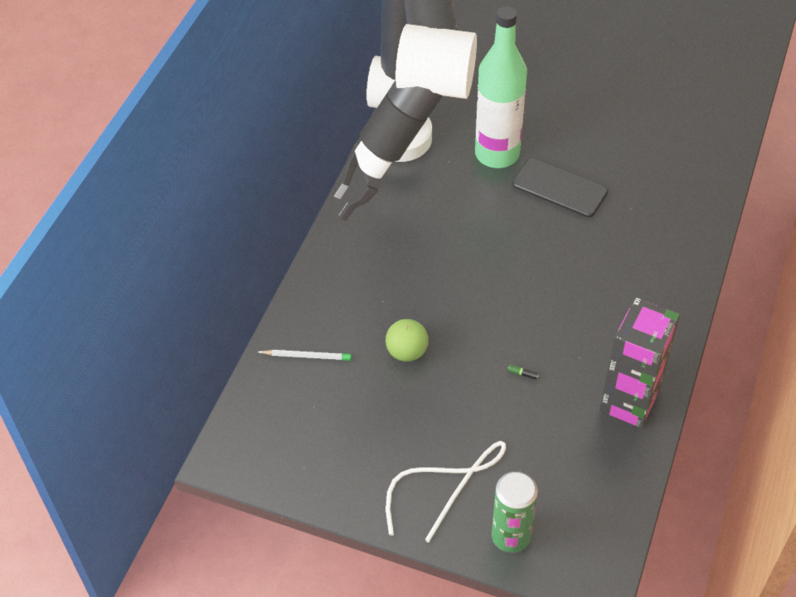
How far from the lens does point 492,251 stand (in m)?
2.042

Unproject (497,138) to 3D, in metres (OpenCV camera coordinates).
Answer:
(0.164, -0.261, 2.096)

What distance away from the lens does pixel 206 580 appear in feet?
7.816

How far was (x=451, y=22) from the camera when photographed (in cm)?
164.3

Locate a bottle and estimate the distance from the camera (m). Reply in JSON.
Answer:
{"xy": [501, 96], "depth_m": 2.021}

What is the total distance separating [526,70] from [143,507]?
1.071 meters

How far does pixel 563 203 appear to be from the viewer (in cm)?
209.0

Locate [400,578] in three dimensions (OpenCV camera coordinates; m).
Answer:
(0.004, 0.520, 2.380)

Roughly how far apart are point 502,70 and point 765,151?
1.252 meters

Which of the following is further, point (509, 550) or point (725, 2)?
point (725, 2)

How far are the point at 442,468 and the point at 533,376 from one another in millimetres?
206

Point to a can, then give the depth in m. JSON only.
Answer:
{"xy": [514, 512], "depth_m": 1.628}

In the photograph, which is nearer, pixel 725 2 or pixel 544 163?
pixel 544 163

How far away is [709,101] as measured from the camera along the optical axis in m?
2.240

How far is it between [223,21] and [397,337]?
2.111ft

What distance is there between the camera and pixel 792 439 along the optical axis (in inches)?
62.08

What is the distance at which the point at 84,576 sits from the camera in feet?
7.321

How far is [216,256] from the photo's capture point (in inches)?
94.08

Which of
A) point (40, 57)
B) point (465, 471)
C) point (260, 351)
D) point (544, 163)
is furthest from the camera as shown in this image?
point (40, 57)
